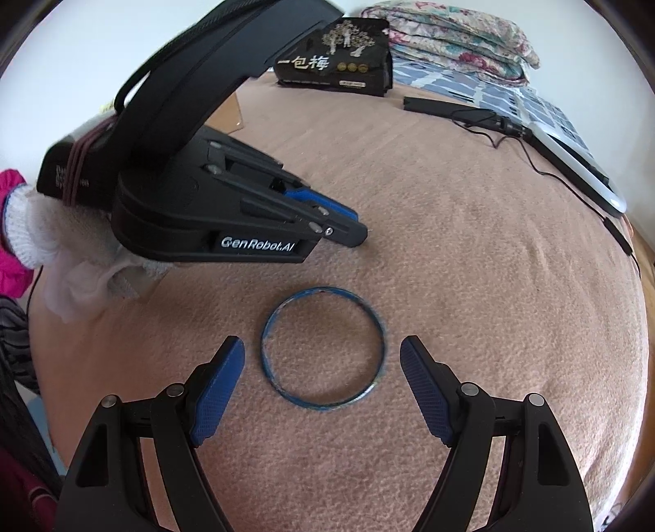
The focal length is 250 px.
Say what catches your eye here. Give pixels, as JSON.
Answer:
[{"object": "blue bangle", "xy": [323, 347]}]

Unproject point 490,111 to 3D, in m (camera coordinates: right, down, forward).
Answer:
(0.266, -0.255, 0.270)

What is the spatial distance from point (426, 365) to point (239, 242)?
8.3 centimetres

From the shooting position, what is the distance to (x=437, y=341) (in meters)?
0.126

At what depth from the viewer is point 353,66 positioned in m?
0.320

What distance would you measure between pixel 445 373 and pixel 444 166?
21.5cm

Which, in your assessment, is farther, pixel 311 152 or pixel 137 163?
pixel 311 152

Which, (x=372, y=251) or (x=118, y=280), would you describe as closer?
(x=118, y=280)

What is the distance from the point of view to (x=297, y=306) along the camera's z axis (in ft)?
0.474

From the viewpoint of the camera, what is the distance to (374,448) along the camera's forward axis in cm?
9.9

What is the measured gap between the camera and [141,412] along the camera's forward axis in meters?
0.060

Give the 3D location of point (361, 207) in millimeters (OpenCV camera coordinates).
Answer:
(30, -50, 187)

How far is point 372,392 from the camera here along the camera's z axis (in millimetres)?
115

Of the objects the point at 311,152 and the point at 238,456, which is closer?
the point at 238,456

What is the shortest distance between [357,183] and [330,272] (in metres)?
0.094

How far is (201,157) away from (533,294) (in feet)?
0.707

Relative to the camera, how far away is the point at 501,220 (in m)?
0.172

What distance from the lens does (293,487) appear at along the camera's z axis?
9.0 centimetres
